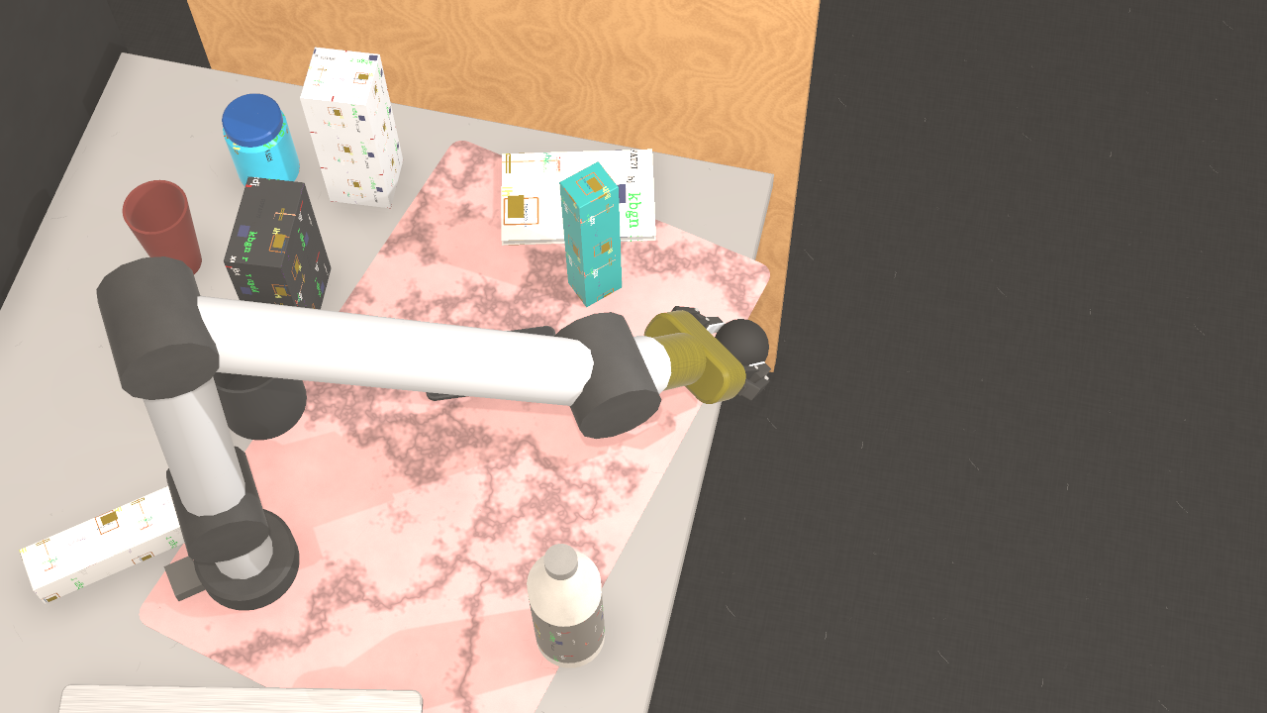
distance from camera to the box at [102, 546], in meters? -> 1.74 meters.
Find the real distance, not the image one, between the ball at [744, 341] and the box at [102, 546]. (in meters) -> 0.67 meters.
Estimate the distance between the camera and the ball at [744, 341]. (in meters) -> 1.75 meters.
